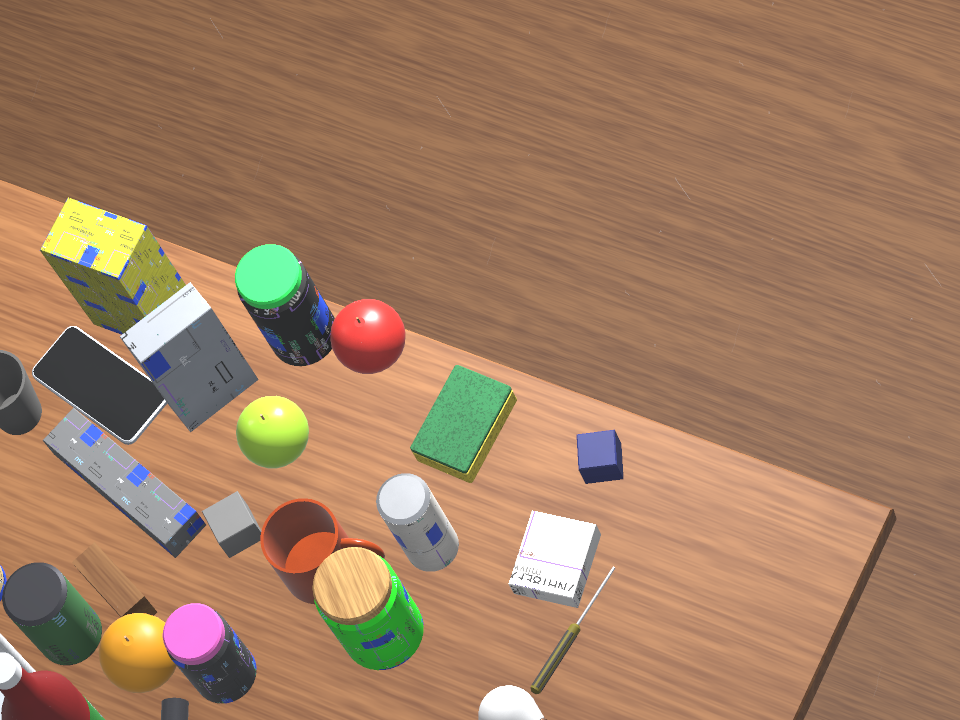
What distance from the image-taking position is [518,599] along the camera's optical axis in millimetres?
3881

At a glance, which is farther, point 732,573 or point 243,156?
point 243,156

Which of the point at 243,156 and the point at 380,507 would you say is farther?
the point at 243,156

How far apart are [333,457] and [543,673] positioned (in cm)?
33.0

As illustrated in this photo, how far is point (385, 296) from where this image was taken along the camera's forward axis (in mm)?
5084

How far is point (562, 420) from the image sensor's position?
3949 millimetres

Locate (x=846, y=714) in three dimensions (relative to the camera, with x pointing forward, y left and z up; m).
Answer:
(4.723, -0.435, -0.420)

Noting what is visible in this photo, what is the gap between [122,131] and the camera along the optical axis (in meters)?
5.269

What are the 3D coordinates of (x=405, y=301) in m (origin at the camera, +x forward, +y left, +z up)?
(5.075, 0.095, 0.075)

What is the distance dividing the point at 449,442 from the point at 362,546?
5.82 inches

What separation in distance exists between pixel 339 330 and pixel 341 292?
1131 millimetres

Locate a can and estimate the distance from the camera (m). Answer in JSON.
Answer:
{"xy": [52, 613], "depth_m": 3.848}

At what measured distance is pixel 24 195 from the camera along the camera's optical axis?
13.744ft

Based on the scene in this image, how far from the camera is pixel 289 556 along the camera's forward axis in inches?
155.44

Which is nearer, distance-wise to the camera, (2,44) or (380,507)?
(380,507)

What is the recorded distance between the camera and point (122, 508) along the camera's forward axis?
397.1 centimetres

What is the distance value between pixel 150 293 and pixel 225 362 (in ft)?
0.341

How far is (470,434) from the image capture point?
154.67 inches
